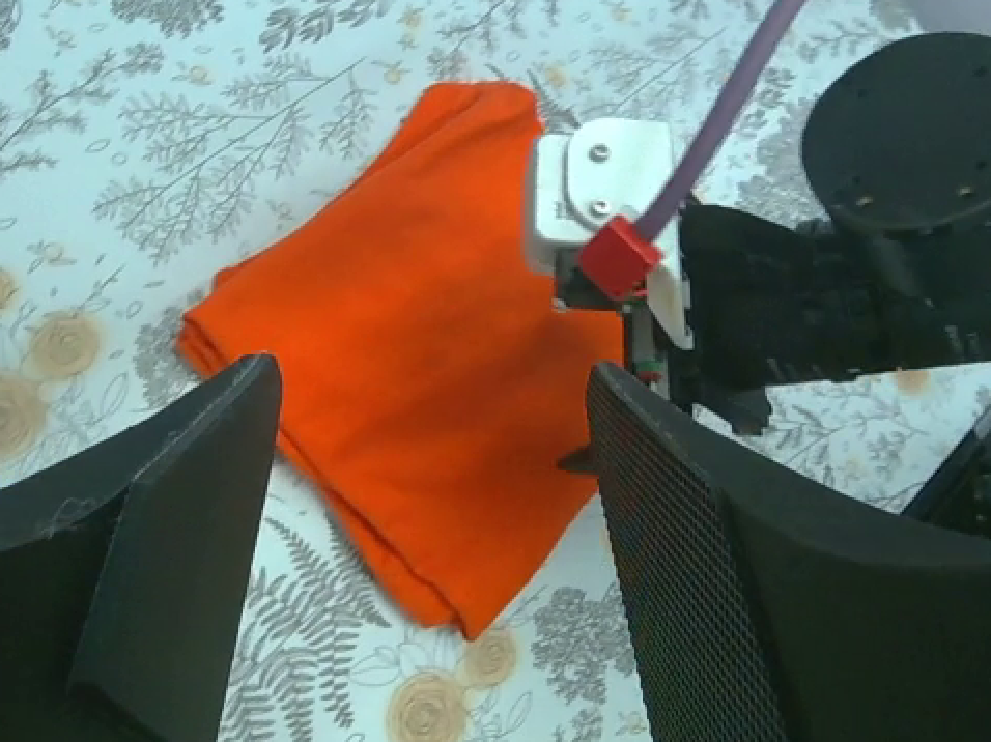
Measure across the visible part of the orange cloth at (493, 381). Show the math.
Real size ≈ 20.0 cm
Endpoints: (334, 201), (592, 493)
Size in the image = √((592 − 334)² + (493 − 201)²) = 390 px
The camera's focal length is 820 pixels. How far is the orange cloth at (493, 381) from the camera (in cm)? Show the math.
Depth = focal length × real size ÷ size in the image = 820 × 20.0 ÷ 390 = 42.1 cm
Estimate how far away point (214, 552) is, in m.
0.112
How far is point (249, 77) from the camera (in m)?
0.426
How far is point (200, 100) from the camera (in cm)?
41.2
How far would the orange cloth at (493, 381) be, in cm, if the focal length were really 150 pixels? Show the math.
Depth = focal length × real size ÷ size in the image = 150 × 20.0 ÷ 390 = 7.7 cm
